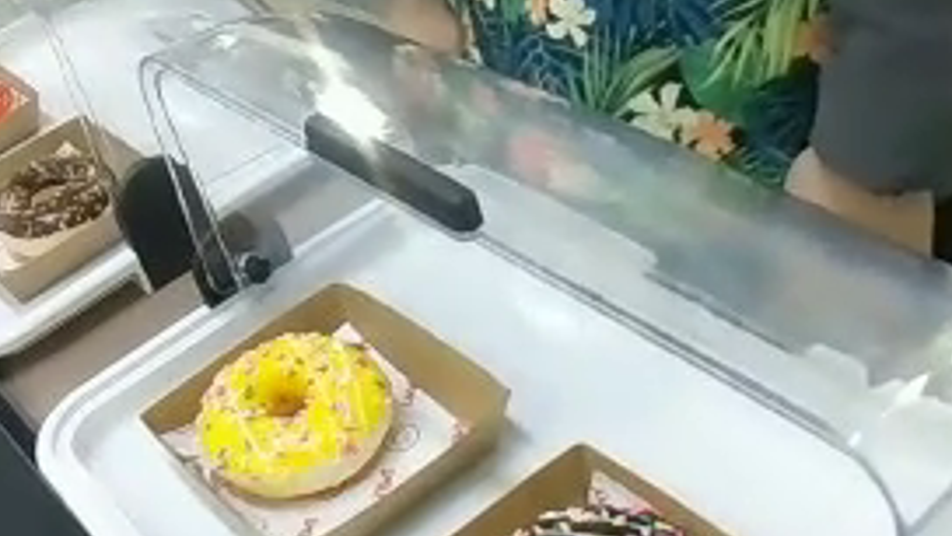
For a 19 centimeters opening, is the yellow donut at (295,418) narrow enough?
yes
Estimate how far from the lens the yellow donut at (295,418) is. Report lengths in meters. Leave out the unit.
0.599
